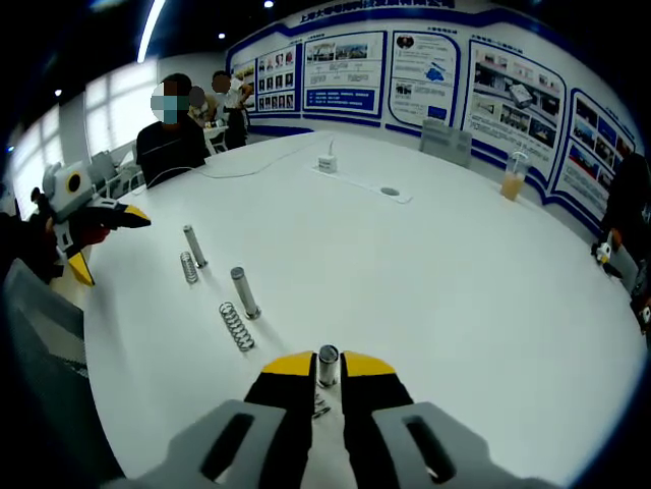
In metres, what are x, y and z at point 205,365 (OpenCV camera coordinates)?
(-0.108, 0.100, 0.147)

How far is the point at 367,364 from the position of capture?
8.8 centimetres

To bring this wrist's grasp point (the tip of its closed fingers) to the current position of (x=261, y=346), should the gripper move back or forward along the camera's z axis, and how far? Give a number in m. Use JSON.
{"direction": "forward", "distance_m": 0.043}

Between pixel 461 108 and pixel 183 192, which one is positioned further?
pixel 461 108

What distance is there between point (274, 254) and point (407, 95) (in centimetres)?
213.0

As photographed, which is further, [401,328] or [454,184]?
[454,184]

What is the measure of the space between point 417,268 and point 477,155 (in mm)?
1898

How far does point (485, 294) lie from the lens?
0.712 feet

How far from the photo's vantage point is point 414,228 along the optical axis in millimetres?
323

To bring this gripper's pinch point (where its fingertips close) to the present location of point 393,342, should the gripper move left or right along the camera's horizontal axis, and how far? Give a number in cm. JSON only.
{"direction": "right", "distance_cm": 5.4}

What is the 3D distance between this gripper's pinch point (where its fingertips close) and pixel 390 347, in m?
0.07

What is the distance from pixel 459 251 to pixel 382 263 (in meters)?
0.14

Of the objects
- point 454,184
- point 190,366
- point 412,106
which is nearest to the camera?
point 190,366

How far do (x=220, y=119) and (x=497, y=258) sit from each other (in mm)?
2542

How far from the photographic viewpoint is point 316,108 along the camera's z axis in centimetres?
228.4

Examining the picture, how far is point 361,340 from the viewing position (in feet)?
0.59

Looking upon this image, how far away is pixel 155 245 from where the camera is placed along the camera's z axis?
269mm

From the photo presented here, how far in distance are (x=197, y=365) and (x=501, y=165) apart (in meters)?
2.17

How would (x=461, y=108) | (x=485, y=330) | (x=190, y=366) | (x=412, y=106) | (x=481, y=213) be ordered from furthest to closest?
(x=412, y=106) > (x=461, y=108) > (x=481, y=213) > (x=485, y=330) > (x=190, y=366)

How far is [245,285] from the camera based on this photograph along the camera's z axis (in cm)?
16.5

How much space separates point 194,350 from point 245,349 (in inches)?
2.07

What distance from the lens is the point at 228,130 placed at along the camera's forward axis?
6.118 feet

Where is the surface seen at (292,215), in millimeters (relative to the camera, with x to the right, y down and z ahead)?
(-59, -58, 338)

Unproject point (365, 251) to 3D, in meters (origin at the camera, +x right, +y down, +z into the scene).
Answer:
(0.047, 0.000, 0.275)

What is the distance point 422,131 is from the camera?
4.469 feet

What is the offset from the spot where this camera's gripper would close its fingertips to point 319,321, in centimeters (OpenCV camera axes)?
(-1.3, 0.4, 6.8)

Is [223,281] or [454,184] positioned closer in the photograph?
[223,281]
